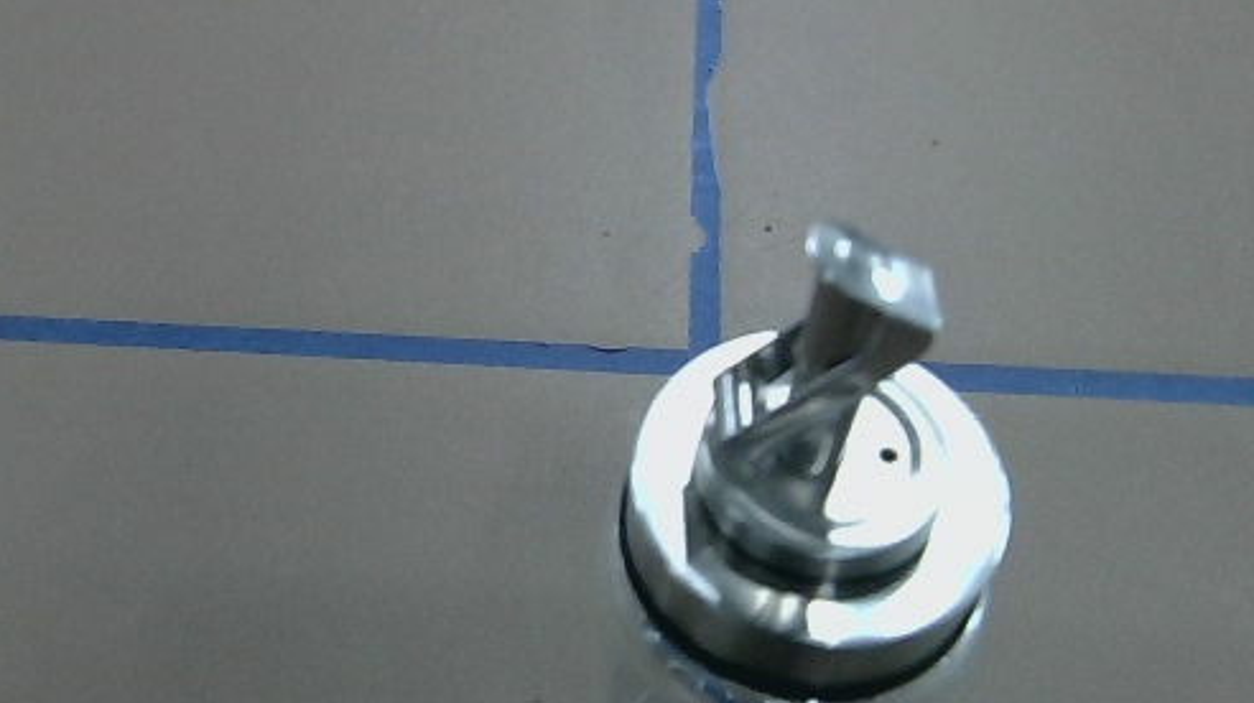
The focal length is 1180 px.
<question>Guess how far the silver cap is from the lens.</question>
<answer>Approximately 15.0 cm.</answer>
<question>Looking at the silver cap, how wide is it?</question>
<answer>Approximately 5.0 cm.</answer>
